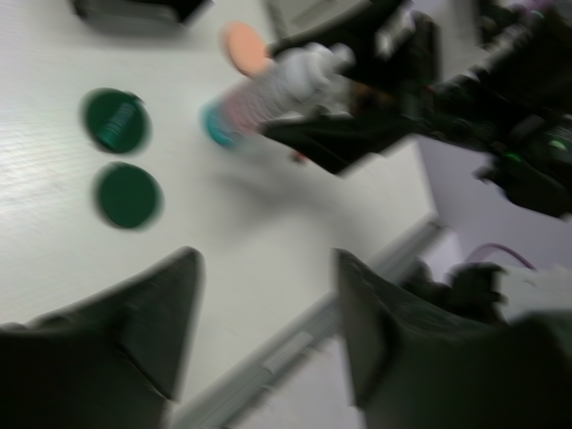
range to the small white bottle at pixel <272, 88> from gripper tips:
0.177 m
